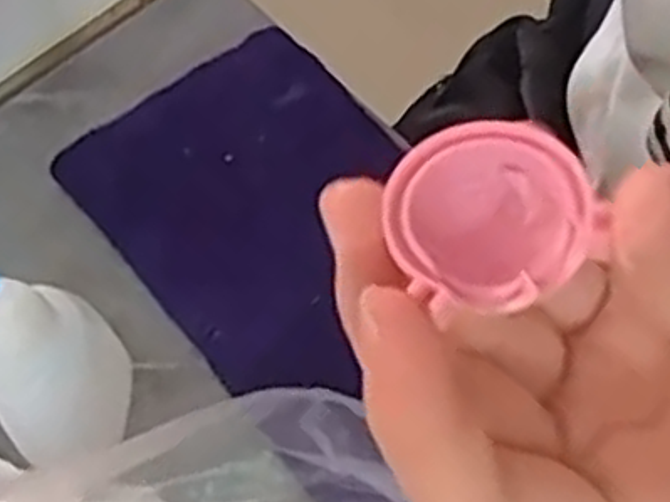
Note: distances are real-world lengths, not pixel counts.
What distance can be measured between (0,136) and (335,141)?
0.102m

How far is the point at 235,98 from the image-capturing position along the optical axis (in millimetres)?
301

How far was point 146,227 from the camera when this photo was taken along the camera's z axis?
28.4 centimetres

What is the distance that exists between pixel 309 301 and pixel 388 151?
0.153 feet

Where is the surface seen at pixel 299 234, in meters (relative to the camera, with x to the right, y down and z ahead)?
(-0.009, -0.005, 0.277)

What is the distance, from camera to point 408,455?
0.499 feet

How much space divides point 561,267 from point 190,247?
0.478 feet

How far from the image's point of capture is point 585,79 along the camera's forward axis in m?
0.433

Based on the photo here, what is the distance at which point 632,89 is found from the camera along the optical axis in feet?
1.309

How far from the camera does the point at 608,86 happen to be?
41.8cm

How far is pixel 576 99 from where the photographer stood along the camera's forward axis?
435mm

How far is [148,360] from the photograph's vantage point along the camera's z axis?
11.03 inches

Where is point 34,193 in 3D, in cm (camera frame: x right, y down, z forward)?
(-8.5, -1.7, 30.6)

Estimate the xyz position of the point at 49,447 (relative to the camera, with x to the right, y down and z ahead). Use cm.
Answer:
(-6.3, 4.3, 24.4)

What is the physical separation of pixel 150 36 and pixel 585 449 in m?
0.203

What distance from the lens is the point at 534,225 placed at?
0.159m
